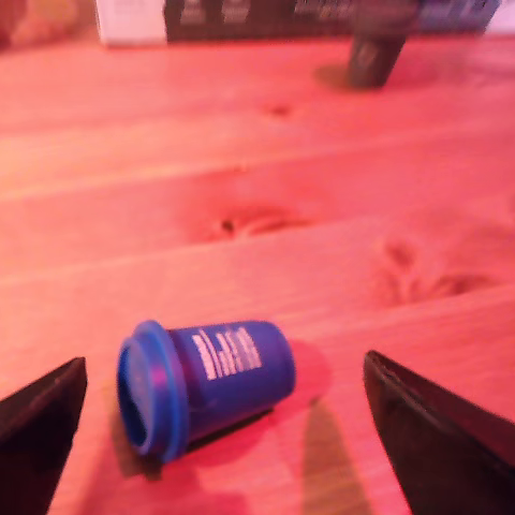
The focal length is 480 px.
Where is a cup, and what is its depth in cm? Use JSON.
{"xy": [191, 381], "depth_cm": 11.9}
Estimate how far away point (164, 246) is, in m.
0.192
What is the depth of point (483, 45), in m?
0.326
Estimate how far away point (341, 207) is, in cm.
21.0
